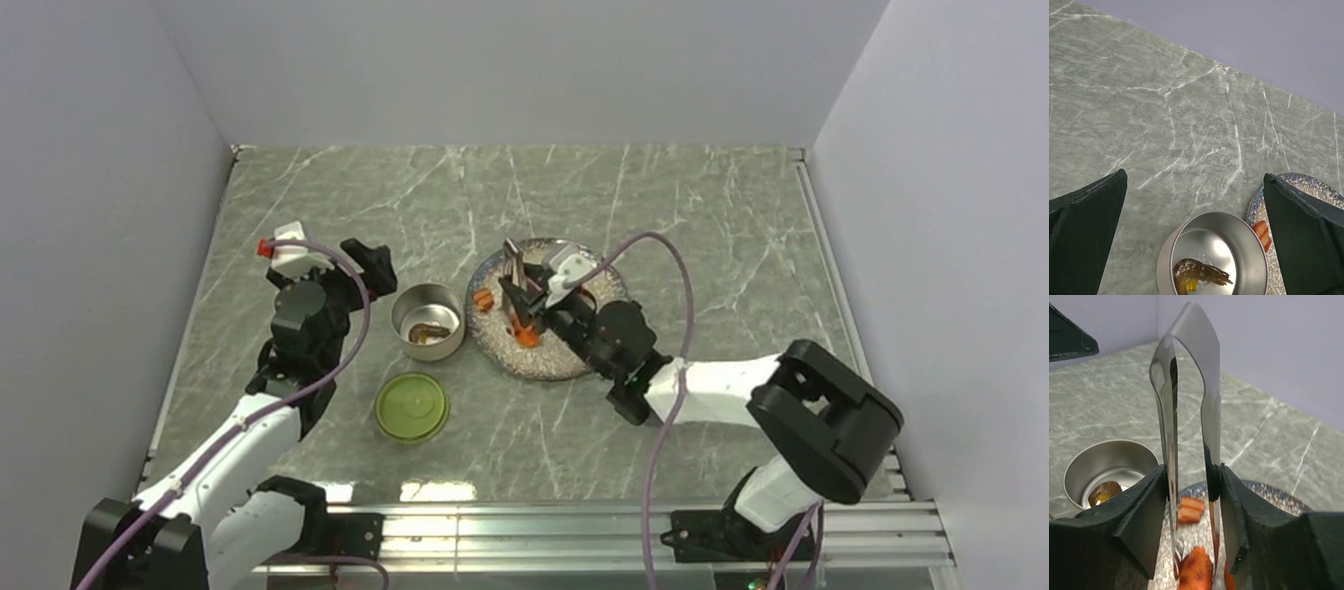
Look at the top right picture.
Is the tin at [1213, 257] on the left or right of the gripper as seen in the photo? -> right
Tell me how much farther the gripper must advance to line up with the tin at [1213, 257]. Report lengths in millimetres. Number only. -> 7
